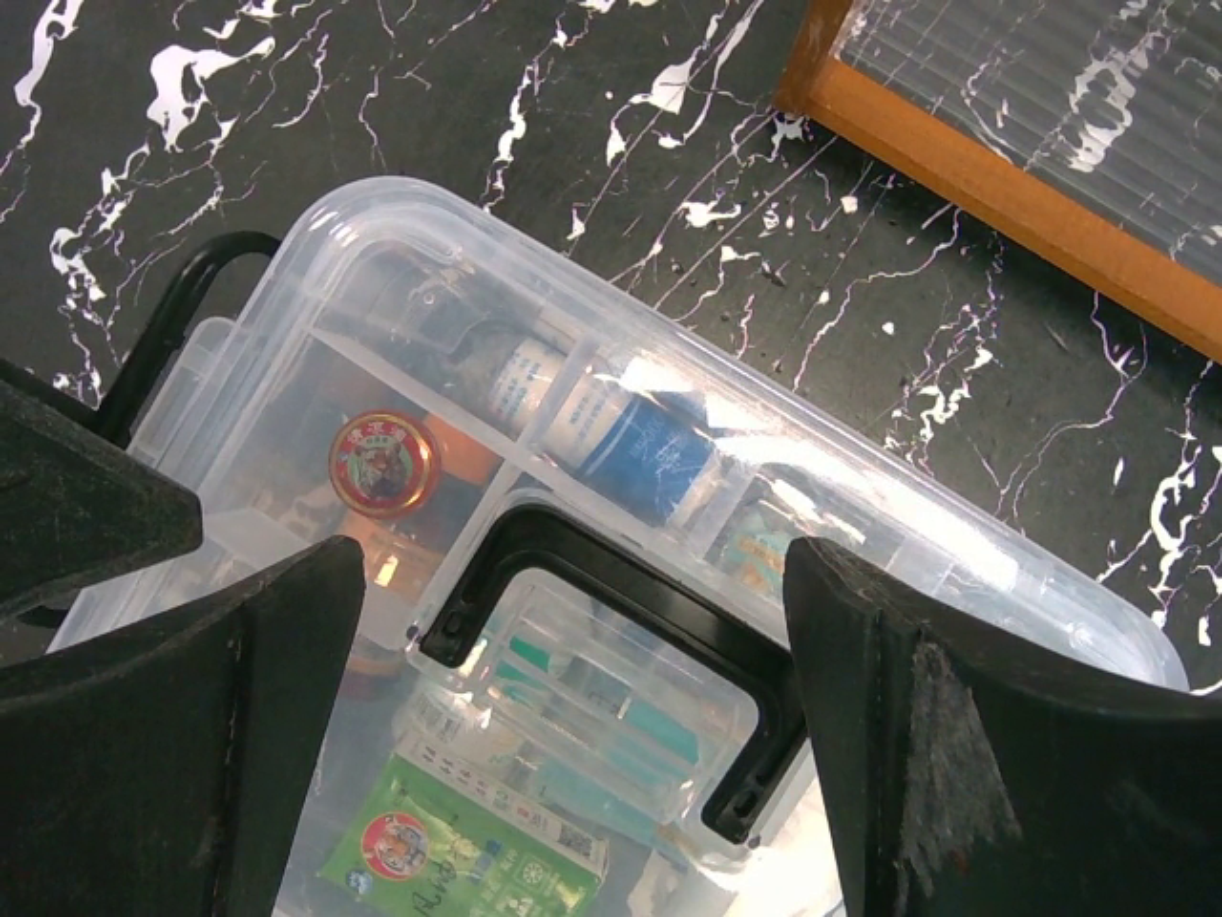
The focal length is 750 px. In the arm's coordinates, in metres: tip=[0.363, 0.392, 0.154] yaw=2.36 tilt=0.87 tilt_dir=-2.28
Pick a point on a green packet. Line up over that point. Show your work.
Green packet: pixel (443, 841)
Going straight down, the gripper lands at: (573, 547)
Error right in the image ≈ -0.029 m
Error up in the image ≈ -0.066 m
Image right, in the arm's axes = (cos(yaw), sin(yaw)) = (cos(2.36), sin(2.36)) = (-0.710, 0.704)
Image up, in the arm's axes = (-sin(yaw), cos(yaw)) = (-0.704, -0.710)
Move = error right × image right + error up × image up = -0.029 × (-0.710, 0.704) + (-0.066) × (-0.704, -0.710) = (0.067, 0.026) m
New position = tip + move = (0.363, 0.392) + (0.067, 0.026) = (0.430, 0.418) m
Length of the move = √(0.067² + 0.026²) = 0.072 m
Lined up to begin with (within 0.02 m)? 0.072 ≥ 0.02, so no
